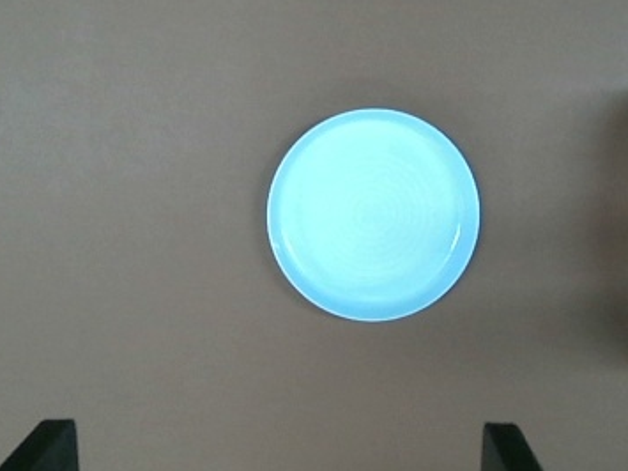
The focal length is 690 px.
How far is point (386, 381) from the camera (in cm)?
62.9
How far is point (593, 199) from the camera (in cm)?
62.4
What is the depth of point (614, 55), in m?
0.618
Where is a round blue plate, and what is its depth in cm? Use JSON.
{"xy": [372, 215], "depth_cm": 61.3}
